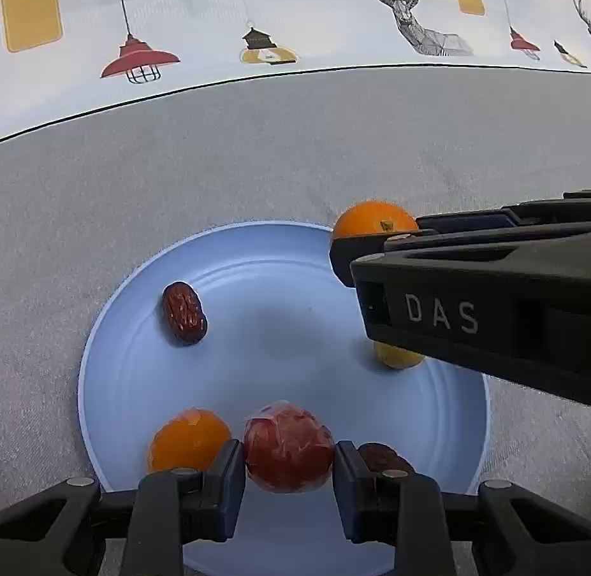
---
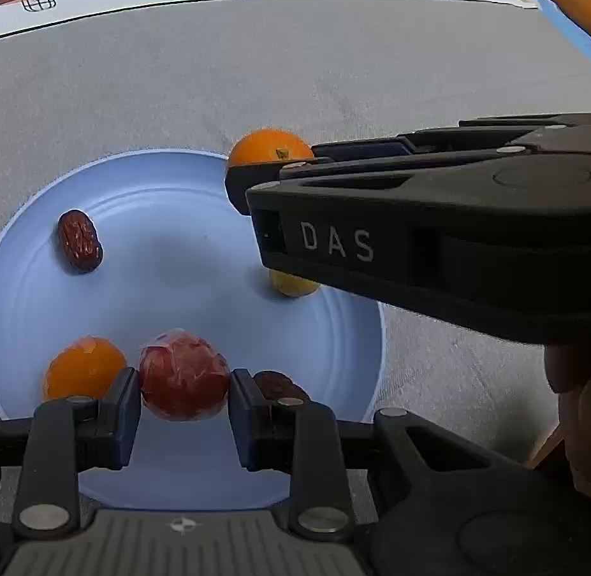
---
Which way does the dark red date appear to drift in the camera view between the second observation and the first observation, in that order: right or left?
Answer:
right
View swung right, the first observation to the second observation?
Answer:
yes
